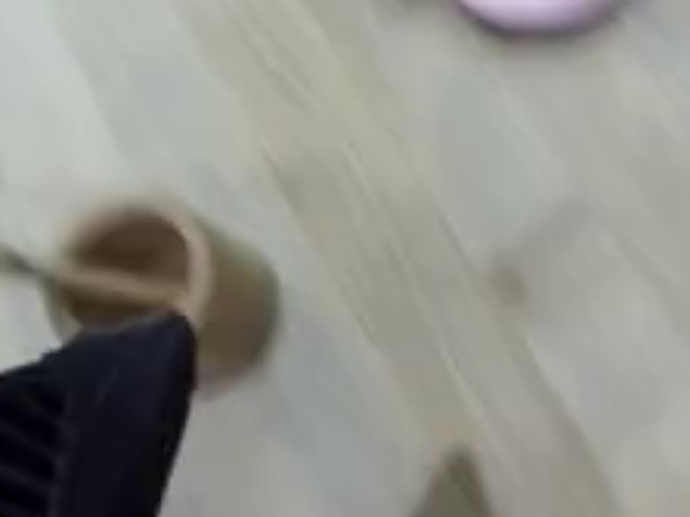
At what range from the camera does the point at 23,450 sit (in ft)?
0.53

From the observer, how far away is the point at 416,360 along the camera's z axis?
39.5 cm

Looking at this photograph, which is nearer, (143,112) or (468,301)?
(468,301)

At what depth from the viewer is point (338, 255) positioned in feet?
1.35

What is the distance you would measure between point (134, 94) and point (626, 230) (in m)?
0.20

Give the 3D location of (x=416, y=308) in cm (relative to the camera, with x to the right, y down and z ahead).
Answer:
(2.6, 1.8, 39.9)

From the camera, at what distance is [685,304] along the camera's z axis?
0.38 meters

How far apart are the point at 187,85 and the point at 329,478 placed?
16.0 cm

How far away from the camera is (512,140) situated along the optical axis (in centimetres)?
40.4

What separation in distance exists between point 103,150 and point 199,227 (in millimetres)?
96

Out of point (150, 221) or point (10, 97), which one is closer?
point (150, 221)

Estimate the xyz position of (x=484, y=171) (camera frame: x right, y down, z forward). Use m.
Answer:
(0.050, -0.031, 0.404)

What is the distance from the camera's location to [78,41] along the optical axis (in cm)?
45.9

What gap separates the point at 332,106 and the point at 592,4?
4.02 inches

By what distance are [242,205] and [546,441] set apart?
0.463ft

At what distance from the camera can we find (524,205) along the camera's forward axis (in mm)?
397

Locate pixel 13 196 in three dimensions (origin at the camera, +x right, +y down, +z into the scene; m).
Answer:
(-0.127, -0.024, 0.451)

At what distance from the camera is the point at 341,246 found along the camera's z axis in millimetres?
412

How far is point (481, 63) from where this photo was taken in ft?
1.35

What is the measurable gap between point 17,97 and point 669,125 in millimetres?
253
